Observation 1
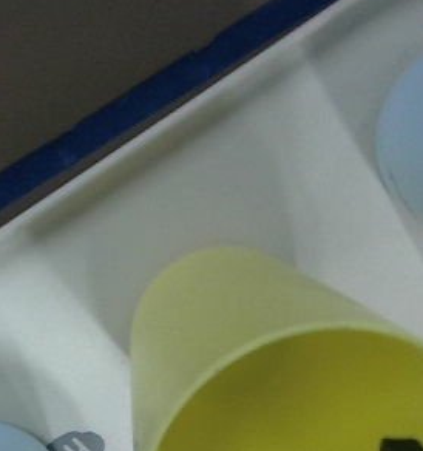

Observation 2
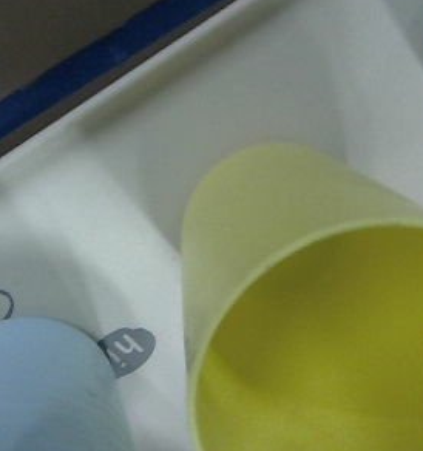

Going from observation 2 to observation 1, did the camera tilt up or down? up
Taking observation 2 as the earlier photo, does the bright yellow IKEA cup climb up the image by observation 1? no
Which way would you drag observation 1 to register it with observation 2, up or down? up
